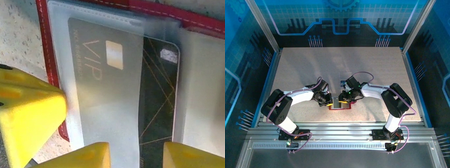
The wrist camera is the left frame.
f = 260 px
The side-to-side move that centers the gripper on the dark card @ 159,90 is 0.008m to the right.
Ignoring sideways offset, the dark card @ 159,90 is ahead of the fingertips along the gripper's pointing direction by 0.012m.
